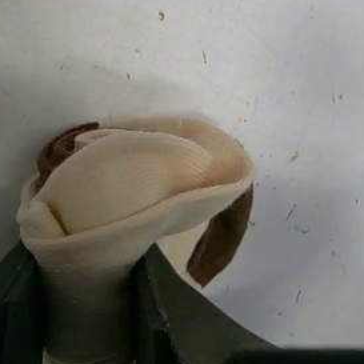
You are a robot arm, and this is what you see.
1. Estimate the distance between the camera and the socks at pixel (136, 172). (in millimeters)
116 millimetres
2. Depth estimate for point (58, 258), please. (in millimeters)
112 millimetres
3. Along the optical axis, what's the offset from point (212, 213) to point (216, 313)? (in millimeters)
-46 millimetres
